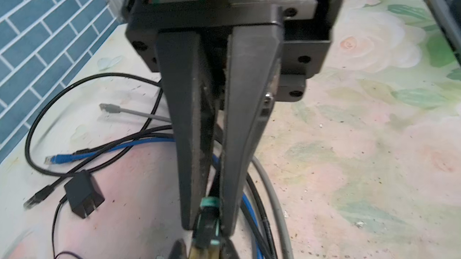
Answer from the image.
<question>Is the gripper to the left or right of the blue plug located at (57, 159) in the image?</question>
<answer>right</answer>
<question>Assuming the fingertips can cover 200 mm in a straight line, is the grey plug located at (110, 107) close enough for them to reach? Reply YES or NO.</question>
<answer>NO</answer>
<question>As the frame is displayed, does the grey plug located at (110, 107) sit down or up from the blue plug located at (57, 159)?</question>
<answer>up</answer>
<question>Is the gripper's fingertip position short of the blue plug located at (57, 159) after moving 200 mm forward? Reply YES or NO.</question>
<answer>YES</answer>
